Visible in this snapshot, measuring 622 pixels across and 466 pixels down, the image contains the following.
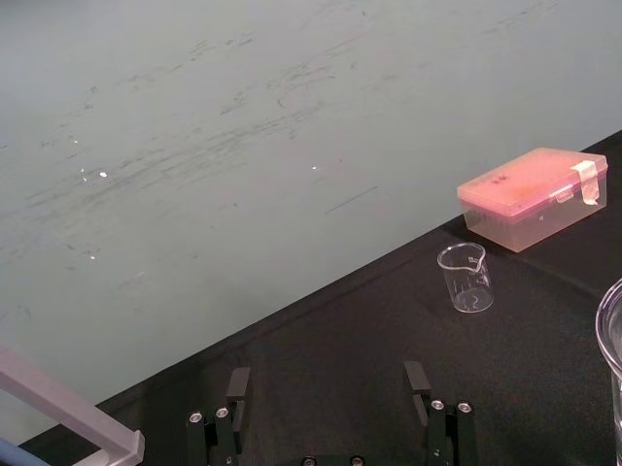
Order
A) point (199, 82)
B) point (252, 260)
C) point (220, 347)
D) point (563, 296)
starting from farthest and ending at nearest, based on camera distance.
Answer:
point (252, 260) → point (199, 82) → point (220, 347) → point (563, 296)

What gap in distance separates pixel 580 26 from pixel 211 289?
0.839 meters

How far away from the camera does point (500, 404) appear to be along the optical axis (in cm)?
24.8

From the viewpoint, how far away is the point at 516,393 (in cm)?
24.8

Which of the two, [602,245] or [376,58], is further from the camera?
[376,58]

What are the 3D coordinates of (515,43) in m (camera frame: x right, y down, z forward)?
(0.365, -0.345, 0.693)

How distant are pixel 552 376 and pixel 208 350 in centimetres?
38.9

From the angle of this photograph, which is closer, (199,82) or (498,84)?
(199,82)

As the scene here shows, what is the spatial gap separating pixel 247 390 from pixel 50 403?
0.274 metres

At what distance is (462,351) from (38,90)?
648 millimetres

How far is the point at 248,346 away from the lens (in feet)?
1.522

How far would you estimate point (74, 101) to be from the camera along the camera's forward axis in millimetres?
566

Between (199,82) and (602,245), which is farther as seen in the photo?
(199,82)

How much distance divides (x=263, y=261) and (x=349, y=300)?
303 millimetres

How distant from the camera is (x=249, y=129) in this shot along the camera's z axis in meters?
0.636

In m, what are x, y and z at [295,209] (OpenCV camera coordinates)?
(-0.033, -0.043, 0.697)

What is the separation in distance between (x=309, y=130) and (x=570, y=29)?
20.67 inches

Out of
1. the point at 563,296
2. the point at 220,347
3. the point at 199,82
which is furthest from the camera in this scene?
the point at 199,82

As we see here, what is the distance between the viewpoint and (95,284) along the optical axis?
658 millimetres

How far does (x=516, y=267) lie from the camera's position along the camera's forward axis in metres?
0.359

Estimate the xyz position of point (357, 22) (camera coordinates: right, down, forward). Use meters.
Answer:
(0.069, -0.343, 0.622)

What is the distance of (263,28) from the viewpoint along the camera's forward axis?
59.6 centimetres

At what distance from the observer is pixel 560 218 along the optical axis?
369 millimetres
